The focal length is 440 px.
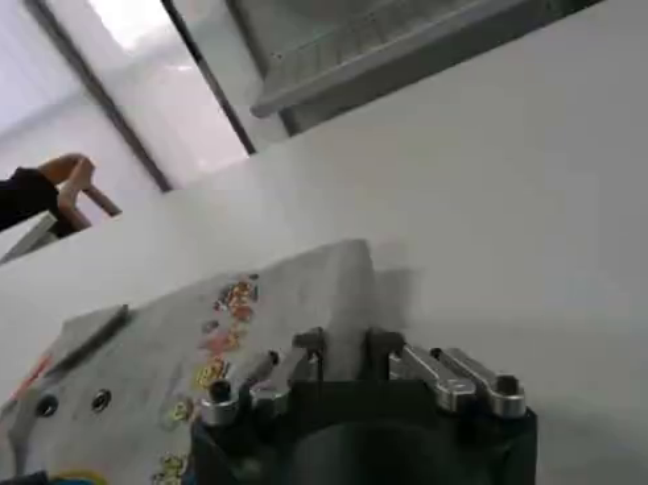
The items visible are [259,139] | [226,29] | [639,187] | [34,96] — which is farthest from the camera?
[34,96]

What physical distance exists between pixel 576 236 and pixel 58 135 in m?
2.090

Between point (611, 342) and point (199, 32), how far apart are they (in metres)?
1.505

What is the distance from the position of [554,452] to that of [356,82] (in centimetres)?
136.4

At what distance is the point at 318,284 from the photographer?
272mm

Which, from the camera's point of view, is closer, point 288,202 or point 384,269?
point 384,269

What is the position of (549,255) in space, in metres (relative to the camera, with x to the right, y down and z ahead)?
(0.125, 0.007, 0.237)

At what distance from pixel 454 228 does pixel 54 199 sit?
1.858 metres

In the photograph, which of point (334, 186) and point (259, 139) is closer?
point (334, 186)

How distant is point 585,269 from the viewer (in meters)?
0.218

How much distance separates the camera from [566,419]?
16.6 cm

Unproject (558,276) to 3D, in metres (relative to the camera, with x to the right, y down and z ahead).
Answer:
(0.123, 0.018, 0.223)

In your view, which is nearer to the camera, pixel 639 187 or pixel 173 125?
pixel 639 187

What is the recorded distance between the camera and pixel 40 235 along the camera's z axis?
862 millimetres

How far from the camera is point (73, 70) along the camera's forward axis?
5.489 feet

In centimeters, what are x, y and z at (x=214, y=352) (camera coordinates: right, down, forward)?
(-6.8, 6.8, 27.2)

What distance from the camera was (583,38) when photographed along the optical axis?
434 millimetres

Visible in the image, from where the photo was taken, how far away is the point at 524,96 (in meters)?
0.391

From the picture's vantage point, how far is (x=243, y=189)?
516 mm

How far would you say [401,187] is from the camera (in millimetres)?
362

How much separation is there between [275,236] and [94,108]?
171.7cm

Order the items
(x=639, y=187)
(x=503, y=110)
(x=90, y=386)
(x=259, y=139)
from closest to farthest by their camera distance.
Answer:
(x=639, y=187) < (x=90, y=386) < (x=503, y=110) < (x=259, y=139)
